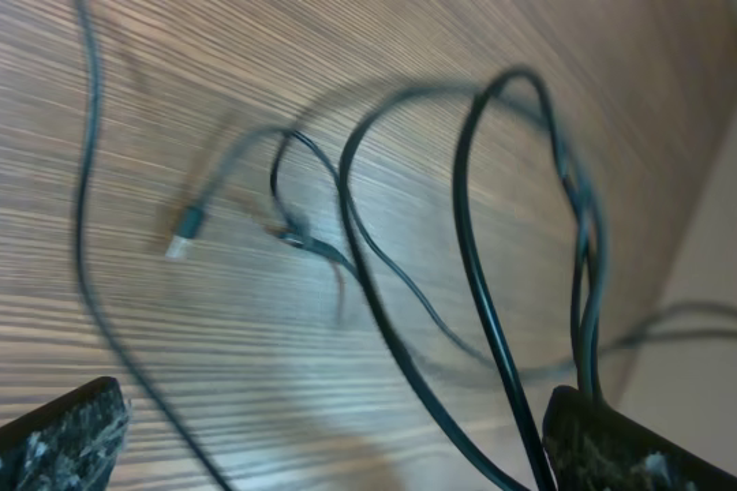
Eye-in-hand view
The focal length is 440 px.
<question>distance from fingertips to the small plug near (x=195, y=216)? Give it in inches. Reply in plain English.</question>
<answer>From the end effector fingertips to the small plug near (x=195, y=216) it is 6.7 inches.</answer>
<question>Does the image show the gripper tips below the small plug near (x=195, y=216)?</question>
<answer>Yes.</answer>
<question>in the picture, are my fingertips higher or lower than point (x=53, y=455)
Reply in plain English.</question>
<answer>In the picture, the fingertips appear higher than point (x=53, y=455).</answer>
